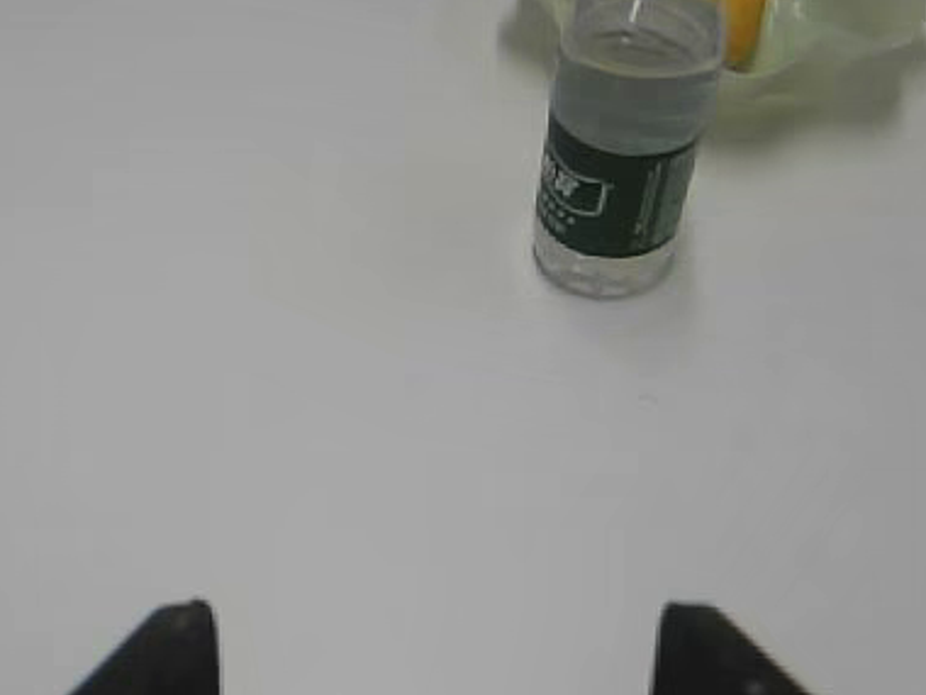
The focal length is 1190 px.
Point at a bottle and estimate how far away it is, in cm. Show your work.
Position in the image: (639, 59)
Edges: (561, 54), (714, 84)
Apparent size = sqrt((714 - 561)^2 + (84 - 54)^2) = 156 px
Actual size: about 5.5 cm
Distance = focal length * actual size / apparent size = 1190 * 5.5 / 156 = 42.0 cm
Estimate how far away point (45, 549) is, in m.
0.401
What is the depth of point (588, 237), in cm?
45.9
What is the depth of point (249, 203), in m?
0.522
